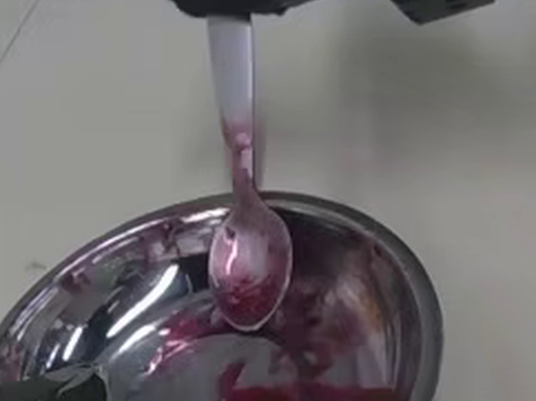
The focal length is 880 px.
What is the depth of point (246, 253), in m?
0.271
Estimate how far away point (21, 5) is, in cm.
49.2
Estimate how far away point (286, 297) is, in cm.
27.3
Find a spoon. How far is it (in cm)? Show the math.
Position in the image: (253, 253)
Endpoints: (250, 21), (250, 331)
Size in the image = 331 - 21 = 310 px
True size ~ 9.9 cm
Distance from the camera = focal length * true size / size in the image = 880 * 9.9 / 310 = 28.1 cm
